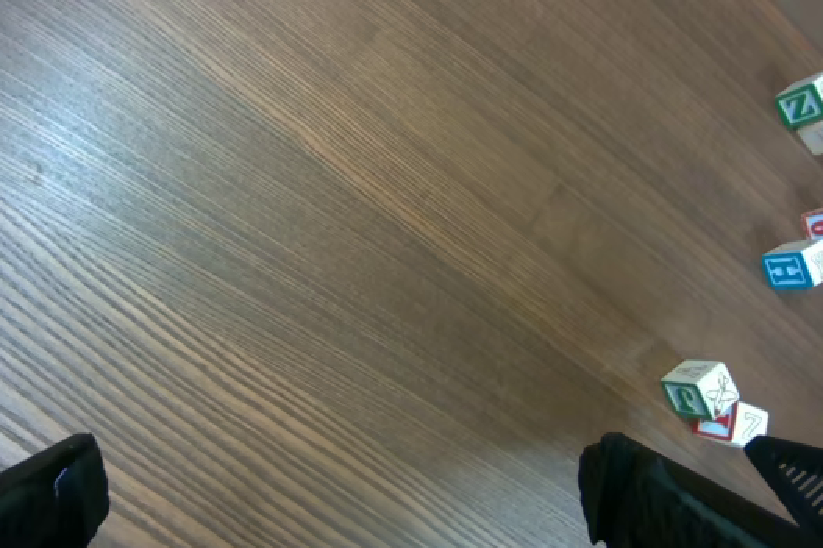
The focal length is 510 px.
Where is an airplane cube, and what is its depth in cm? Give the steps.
Location: (698, 384)
Opposite edges: (686, 361), (715, 418)
Span in pixels = √((715 - 686)² + (418 - 361)²) = 64 px
True span ≈ 4.3 cm
Distance from the camera = focal length × true span / span in pixels = 510 × 4.3 / 64 = 34.3 cm
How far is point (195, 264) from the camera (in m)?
0.285
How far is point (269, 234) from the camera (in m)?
0.298
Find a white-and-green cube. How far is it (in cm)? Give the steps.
Location: (812, 96)
Opposite edges: (802, 79), (819, 119)
Span in pixels = √((819 - 802)² + (119 - 79)²) = 43 px
True span ≈ 3.6 cm
Distance from the camera = focal length × true span / span in pixels = 510 × 3.6 / 43 = 42.7 cm
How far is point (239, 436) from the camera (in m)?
0.283
